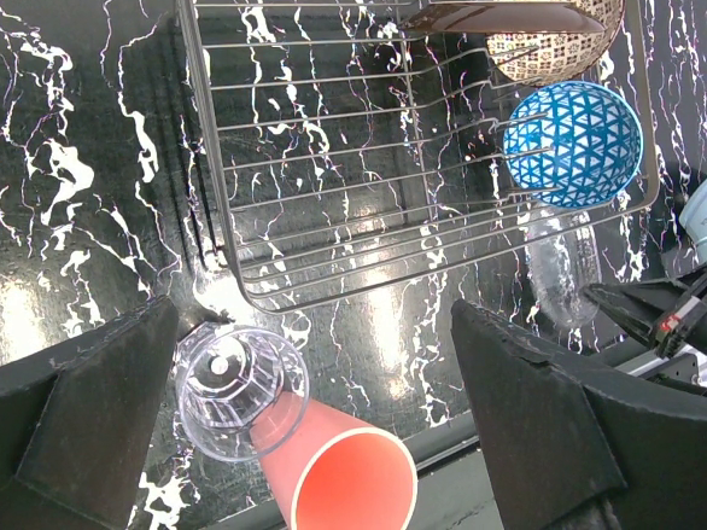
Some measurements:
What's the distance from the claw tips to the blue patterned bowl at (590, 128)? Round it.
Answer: About 36 cm
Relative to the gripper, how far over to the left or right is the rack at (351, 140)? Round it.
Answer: Right by 3 cm
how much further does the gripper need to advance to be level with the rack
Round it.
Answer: About 26 cm
